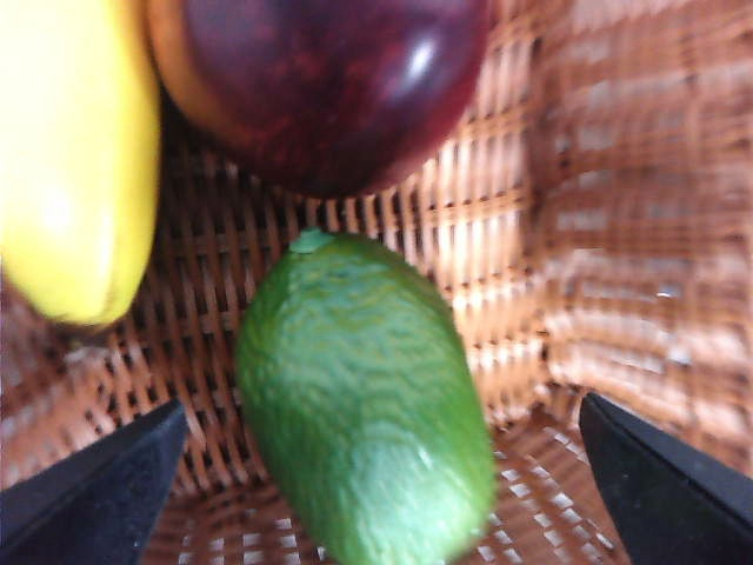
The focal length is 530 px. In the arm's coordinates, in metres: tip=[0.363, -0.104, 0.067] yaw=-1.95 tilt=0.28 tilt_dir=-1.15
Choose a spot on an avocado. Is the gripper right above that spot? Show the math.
Avocado: pixel (366, 406)
Spot straight below the gripper: (389, 411)
Error right in the picture ≈ -0.008 m
Error up in the picture ≈ 0.010 m
Picture right, in the arm's axes = (cos(yaw), sin(yaw)) = (cos(-1.95), sin(-1.95)) = (-0.370, -0.929)
Picture up, in the arm's axes = (-sin(yaw), cos(yaw)) = (0.929, -0.370)
Move = error right · picture right + error up · picture up = -0.008 · (-0.370, -0.929) + 0.010 · (0.929, -0.370) = (0.012, 0.004) m
Target = tip + move = (0.363, -0.104) + (0.012, 0.004) = (0.375, -0.100) m
Length of the move = √(0.012² + 0.004²) = 0.013 m
Lined up (within 0.02 m)? 0.013 < 0.02, so yes
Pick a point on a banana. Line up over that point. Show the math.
Banana: pixel (77, 154)
Spot straight below the gripper: (389, 411)
Error right in the picture ≈ -0.061 m
Error up in the picture ≈ 0.058 m
Picture right, in the arm's axes = (cos(yaw), sin(yaw)) = (cos(-1.95), sin(-1.95)) = (-0.370, -0.929)
Picture up, in the arm's axes = (-sin(yaw), cos(yaw)) = (0.929, -0.370)
Move = error right · picture right + error up · picture up = -0.061 · (-0.370, -0.929) + 0.058 · (0.929, -0.370) = (0.076, 0.035) m
Target = tip + move = (0.363, -0.104) + (0.076, 0.035) = (0.439, -0.069) m
Length of the move = √(0.076² + 0.035²) = 0.084 m
Already lined up (within 0.02 m)? 0.084 ≥ 0.02, so no
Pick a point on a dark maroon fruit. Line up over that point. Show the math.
Dark maroon fruit: pixel (324, 82)
Spot straight below the gripper: (389, 411)
Error right in the picture ≈ -0.015 m
Error up in the picture ≈ 0.068 m
Picture right, in the arm's axes = (cos(yaw), sin(yaw)) = (cos(-1.95), sin(-1.95)) = (-0.370, -0.929)
Picture up, in the arm's axes = (-sin(yaw), cos(yaw)) = (0.929, -0.370)
Move = error right · picture right + error up · picture up = -0.015 · (-0.370, -0.929) + 0.068 · (0.929, -0.370) = (0.069, -0.011) m
Target = tip + move = (0.363, -0.104) + (0.069, -0.011) = (0.432, -0.115) m
Length of the move = √(0.069² + (-0.011)²) = 0.070 m
Already lined up (within 0.02 m)? 0.070 ≥ 0.02, so no
